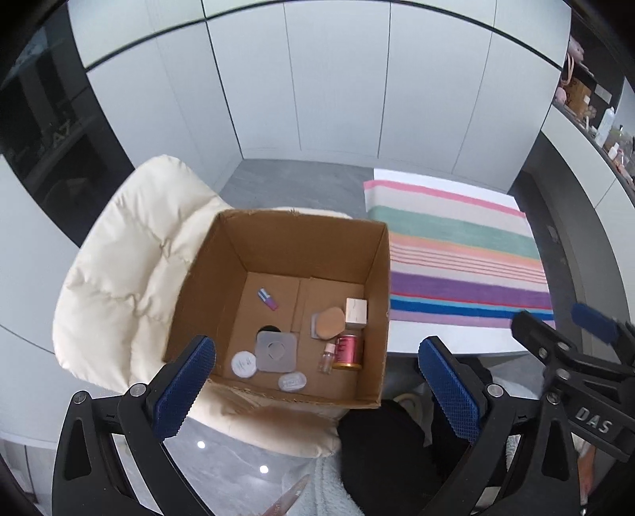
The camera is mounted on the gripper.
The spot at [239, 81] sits 40 inches from the camera.
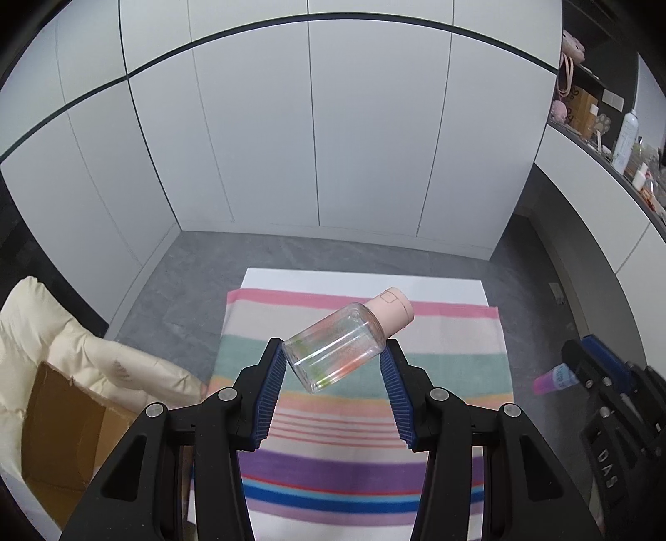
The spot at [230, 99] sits 30 inches from the camera.
